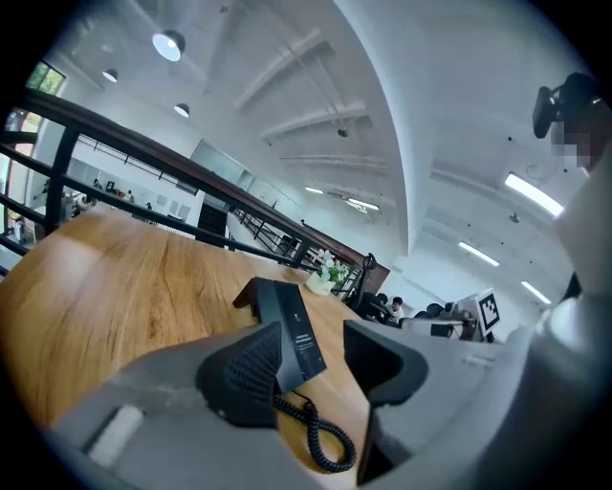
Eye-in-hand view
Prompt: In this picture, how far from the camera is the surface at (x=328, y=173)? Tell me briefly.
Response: It's roughly 4.75 m from the lens.

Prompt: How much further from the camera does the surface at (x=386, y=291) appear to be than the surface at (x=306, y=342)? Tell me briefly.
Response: The surface at (x=386, y=291) sits 3.95 m further back.

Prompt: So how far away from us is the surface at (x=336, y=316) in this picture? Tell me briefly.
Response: Looks like 0.55 m.

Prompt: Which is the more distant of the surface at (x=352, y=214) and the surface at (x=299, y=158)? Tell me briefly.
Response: My answer is the surface at (x=352, y=214).

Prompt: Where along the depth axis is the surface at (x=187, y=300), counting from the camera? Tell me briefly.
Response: Approximately 0.23 m.

